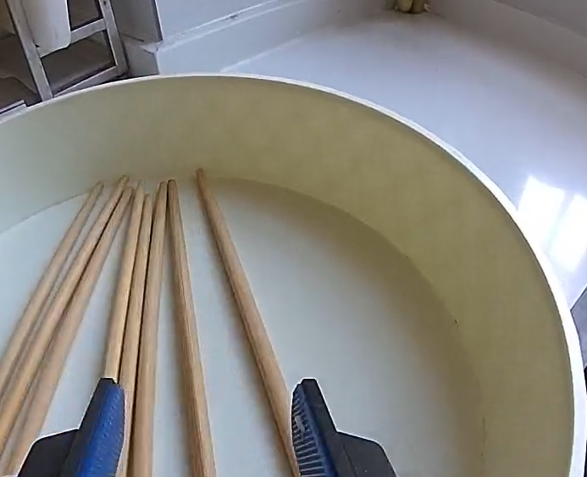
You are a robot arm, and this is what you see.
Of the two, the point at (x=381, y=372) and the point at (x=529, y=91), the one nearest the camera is the point at (x=381, y=372).
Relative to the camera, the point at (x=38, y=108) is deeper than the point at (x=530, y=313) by 3 inches.
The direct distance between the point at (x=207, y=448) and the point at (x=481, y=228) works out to 5 inches.
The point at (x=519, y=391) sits 6 inches from the camera.
